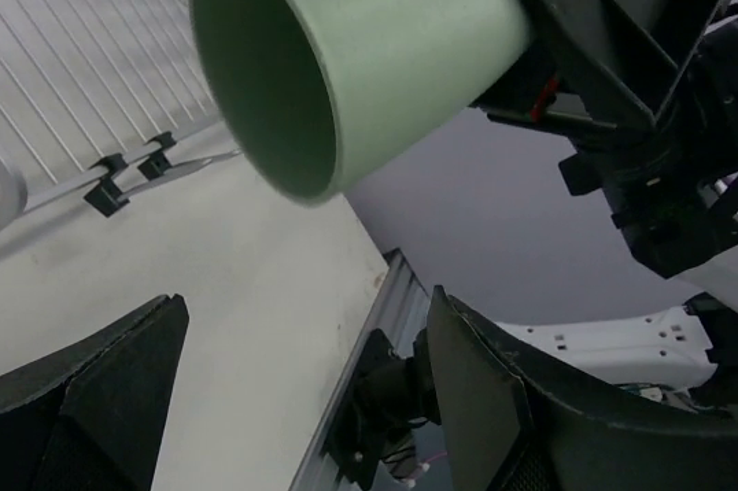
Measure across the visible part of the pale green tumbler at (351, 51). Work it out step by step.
Real size ~ 9.4 cm
Opposite edges: (210, 84), (523, 12)
Size in pixels = sqrt((523 - 210)**2 + (84 - 12)**2) = 321 px
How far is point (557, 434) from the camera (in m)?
0.071
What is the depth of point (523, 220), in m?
0.770
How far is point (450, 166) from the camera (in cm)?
76.8
